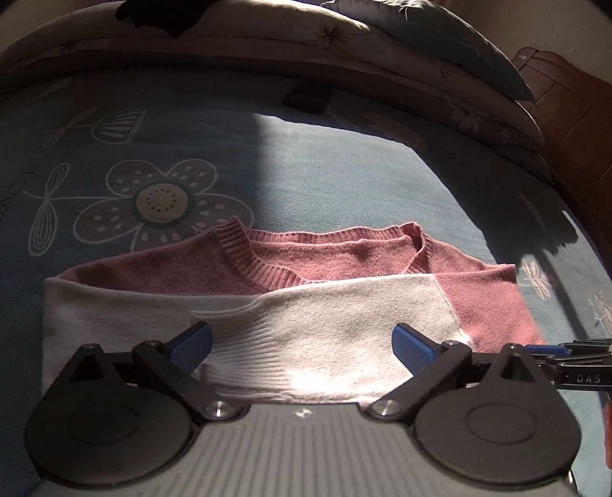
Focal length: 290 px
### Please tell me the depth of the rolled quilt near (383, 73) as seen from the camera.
~58.9 centimetres

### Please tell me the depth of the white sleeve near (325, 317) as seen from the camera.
~19.9 centimetres

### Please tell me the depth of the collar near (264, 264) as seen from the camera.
~23.2 centimetres

